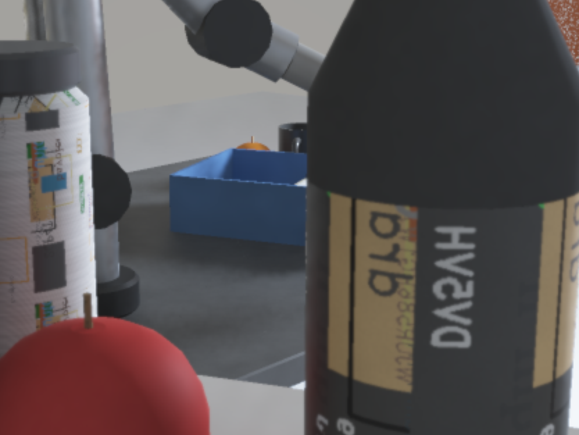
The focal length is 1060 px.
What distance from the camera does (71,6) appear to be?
97.5cm

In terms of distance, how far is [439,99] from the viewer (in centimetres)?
22.1

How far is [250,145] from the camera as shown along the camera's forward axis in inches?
63.90

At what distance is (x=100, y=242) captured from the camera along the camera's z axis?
1.039 metres

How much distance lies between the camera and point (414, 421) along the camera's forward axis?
0.238 m

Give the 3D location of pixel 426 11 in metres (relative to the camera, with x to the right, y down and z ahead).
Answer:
(0.029, -0.043, 0.225)

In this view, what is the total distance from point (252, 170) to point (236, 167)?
0.079 feet

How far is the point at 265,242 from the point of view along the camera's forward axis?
1326 mm

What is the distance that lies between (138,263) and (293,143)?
44.5cm

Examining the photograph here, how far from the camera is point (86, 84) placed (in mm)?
997

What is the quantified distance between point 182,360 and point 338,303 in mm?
83

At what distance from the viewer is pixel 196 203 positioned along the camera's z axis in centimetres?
135.0

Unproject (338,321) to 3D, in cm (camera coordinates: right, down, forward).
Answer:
(1.1, 2.4, 24.3)

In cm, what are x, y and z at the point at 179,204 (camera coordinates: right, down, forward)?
(-14.1, -1.6, 135.9)

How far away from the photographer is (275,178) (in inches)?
59.76

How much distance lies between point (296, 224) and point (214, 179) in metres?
0.120
